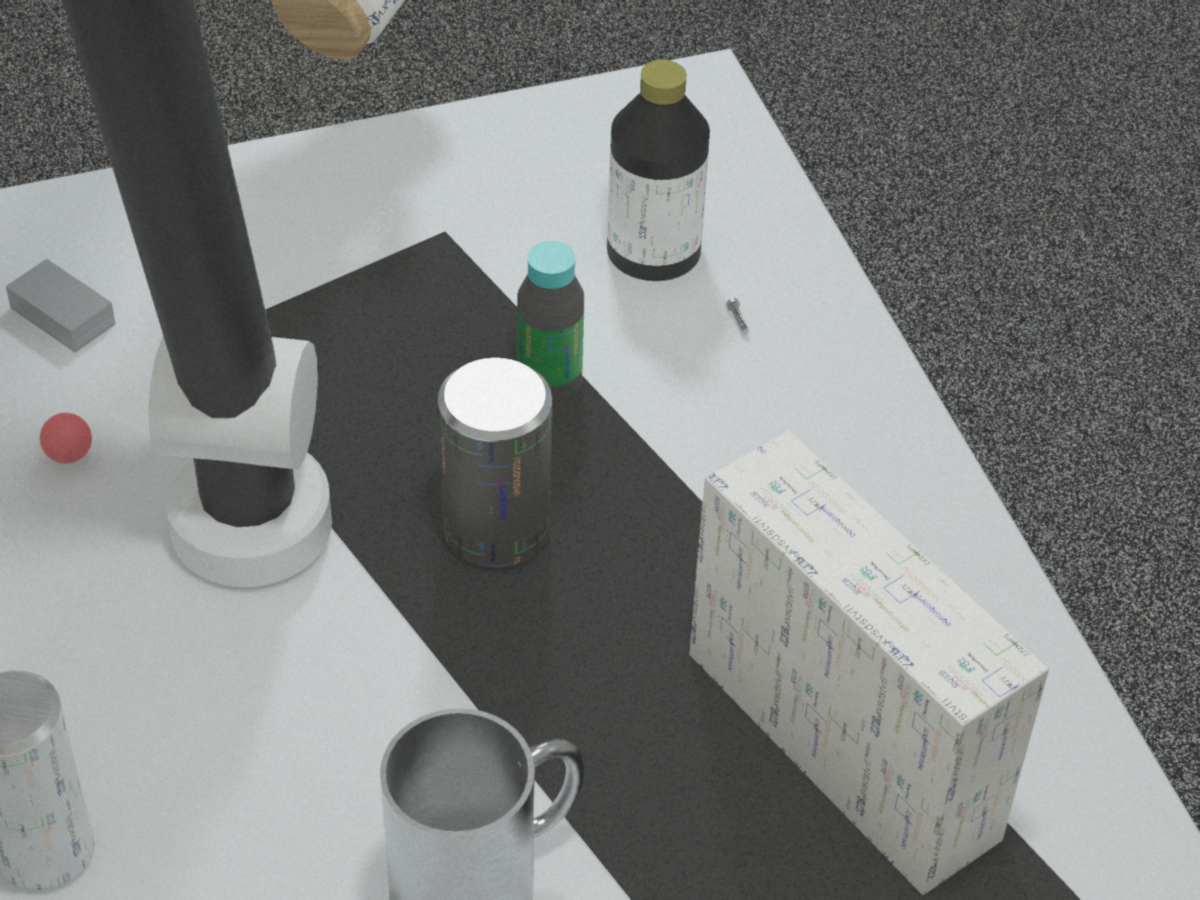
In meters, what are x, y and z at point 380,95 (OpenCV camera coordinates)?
(-0.273, -0.440, 2.885)

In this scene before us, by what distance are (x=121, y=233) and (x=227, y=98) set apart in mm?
1300

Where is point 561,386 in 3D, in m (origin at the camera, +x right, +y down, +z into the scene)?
(-0.025, -0.041, 1.501)

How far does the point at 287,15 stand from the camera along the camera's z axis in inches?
62.38

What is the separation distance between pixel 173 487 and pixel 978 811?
518mm

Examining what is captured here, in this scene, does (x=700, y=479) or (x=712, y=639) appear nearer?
(x=712, y=639)

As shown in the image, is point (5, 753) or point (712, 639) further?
point (712, 639)

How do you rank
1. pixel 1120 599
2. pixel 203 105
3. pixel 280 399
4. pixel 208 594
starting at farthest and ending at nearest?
pixel 1120 599 → pixel 208 594 → pixel 280 399 → pixel 203 105

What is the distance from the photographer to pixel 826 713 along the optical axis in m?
1.263

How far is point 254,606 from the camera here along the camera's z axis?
139.2 cm

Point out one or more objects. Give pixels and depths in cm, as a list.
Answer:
- bottle (657, 178): 152.4 cm
- can (495, 462): 133.9 cm

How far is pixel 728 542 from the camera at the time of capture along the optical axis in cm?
126.8

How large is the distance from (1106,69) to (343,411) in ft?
5.670

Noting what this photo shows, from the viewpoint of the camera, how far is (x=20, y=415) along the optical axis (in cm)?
149.3

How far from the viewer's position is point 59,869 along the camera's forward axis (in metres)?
1.242

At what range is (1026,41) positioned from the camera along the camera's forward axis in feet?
9.814

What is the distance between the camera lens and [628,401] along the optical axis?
151.5 centimetres

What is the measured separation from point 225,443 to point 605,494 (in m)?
0.259
